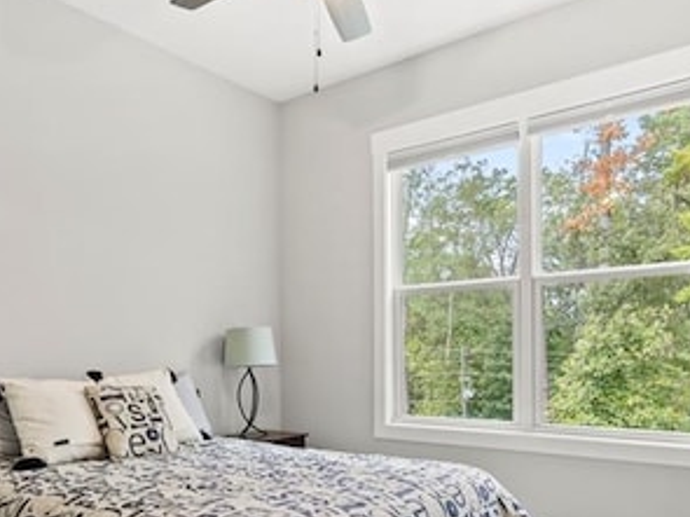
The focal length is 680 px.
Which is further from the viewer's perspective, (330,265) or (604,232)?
(330,265)

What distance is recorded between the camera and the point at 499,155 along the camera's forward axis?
3.88 metres

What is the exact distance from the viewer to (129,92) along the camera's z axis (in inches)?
148

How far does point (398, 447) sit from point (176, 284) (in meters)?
1.64

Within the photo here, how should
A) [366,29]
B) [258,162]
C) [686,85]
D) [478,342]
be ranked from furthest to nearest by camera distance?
[258,162], [478,342], [686,85], [366,29]

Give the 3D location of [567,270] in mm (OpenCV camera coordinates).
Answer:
(1123, 73, 3586)

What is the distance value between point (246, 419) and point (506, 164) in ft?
7.26

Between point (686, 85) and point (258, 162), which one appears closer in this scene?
point (686, 85)

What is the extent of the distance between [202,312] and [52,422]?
1.47 m

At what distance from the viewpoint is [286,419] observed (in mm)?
4528

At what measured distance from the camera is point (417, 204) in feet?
13.8

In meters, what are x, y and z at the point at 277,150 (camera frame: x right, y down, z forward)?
(-0.49, -0.73, 4.76)

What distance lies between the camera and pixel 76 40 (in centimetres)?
348

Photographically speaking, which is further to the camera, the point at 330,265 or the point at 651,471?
the point at 330,265

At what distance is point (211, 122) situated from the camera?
168 inches

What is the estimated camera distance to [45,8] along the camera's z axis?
335cm

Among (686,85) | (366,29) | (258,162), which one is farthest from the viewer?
(258,162)

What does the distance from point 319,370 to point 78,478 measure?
222cm

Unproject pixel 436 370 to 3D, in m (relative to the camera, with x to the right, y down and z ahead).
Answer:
(0.53, 0.67, 4.02)

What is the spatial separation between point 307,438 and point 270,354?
2.42ft

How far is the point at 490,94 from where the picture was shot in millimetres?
3850

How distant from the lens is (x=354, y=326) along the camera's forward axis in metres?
4.26

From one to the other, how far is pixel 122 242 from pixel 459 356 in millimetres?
2002
